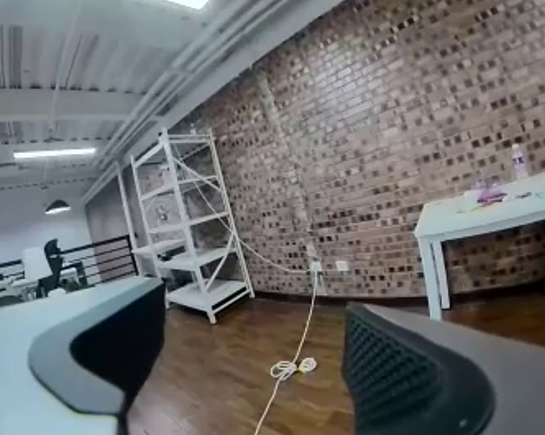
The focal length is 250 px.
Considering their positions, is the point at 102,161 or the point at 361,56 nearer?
the point at 361,56

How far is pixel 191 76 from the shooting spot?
7.364 feet

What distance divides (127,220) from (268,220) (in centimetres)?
350.3

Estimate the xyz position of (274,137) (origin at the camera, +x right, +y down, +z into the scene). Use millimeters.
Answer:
(28, -717, 2141)

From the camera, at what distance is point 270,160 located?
2232 millimetres

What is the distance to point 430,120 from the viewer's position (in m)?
1.380

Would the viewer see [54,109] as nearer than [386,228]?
No

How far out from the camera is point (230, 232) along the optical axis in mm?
2719

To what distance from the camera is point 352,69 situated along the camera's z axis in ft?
5.150

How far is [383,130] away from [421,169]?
369 millimetres

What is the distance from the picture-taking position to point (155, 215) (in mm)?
3247

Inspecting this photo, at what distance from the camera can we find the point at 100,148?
146.04 inches

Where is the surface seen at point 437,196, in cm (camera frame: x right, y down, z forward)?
(108.1, -10.0, 148.9)

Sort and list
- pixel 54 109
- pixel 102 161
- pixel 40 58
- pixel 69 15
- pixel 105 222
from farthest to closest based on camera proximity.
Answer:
pixel 105 222
pixel 102 161
pixel 54 109
pixel 40 58
pixel 69 15

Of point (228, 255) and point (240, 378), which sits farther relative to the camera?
point (228, 255)

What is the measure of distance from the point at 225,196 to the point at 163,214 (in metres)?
0.847

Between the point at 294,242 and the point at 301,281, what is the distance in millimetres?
387

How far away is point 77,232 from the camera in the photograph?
14.555 ft

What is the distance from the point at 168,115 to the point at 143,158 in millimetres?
1004

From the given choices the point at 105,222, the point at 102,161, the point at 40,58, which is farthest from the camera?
the point at 105,222

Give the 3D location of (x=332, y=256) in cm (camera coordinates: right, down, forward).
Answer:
(49.7, 33.4, 208.7)

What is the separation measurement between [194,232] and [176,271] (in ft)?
3.120

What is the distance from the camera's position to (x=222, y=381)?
1507 millimetres
